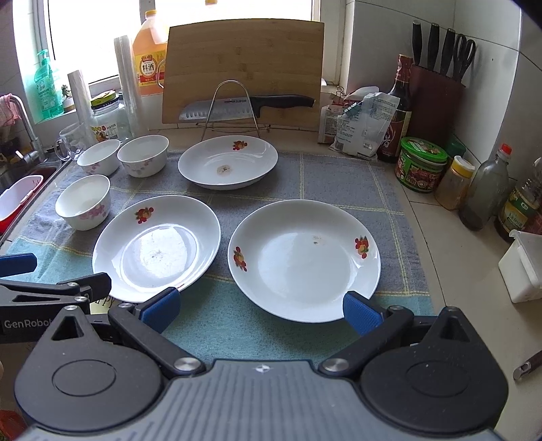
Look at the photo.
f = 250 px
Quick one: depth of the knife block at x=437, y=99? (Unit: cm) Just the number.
37.0

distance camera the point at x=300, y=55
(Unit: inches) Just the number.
16.7

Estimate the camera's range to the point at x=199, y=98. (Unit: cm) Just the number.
48.4

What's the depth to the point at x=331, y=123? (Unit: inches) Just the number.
19.9

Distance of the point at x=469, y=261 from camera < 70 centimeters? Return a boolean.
True

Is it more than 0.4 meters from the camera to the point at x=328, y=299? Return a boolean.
False

